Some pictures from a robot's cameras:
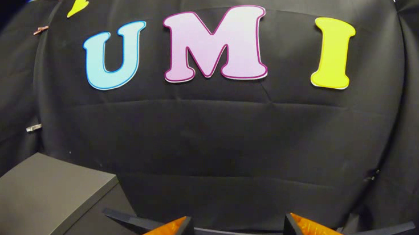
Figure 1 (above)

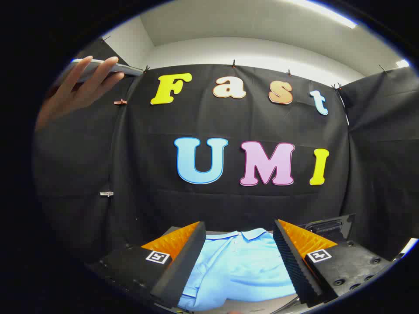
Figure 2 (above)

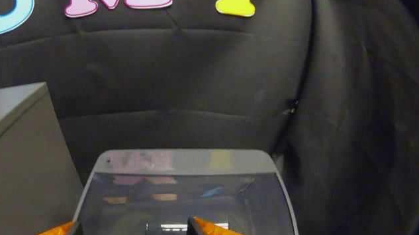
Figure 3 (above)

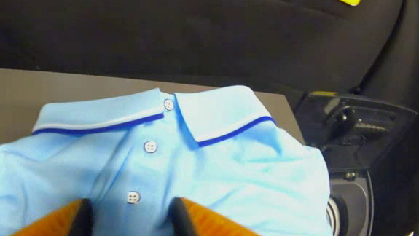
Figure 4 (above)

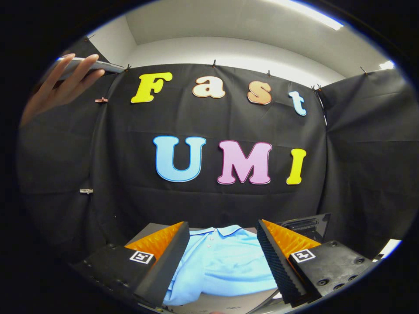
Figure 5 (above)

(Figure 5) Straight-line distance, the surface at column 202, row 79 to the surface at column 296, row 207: 52 inches.
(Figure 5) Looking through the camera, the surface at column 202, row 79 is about 35 inches away.
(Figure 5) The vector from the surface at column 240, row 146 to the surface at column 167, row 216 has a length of 28 inches.
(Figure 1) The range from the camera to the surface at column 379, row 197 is 20 inches.
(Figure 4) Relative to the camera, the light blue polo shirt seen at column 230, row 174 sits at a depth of 7 inches.
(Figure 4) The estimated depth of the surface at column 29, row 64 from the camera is 24 inches.
